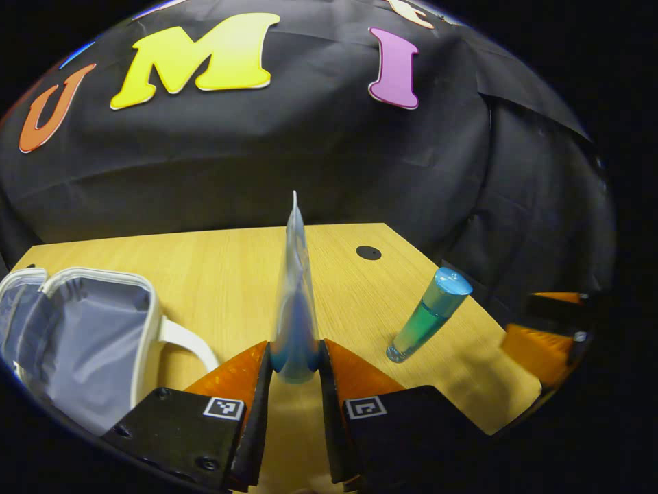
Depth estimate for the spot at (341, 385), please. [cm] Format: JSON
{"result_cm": 8.4}
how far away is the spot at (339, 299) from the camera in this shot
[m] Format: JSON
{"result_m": 0.318}
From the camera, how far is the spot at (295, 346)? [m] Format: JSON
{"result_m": 0.108}
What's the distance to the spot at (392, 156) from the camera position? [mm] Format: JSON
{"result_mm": 488}
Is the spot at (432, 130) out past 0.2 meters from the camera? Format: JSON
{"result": true}
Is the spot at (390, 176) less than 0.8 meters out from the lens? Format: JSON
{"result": true}
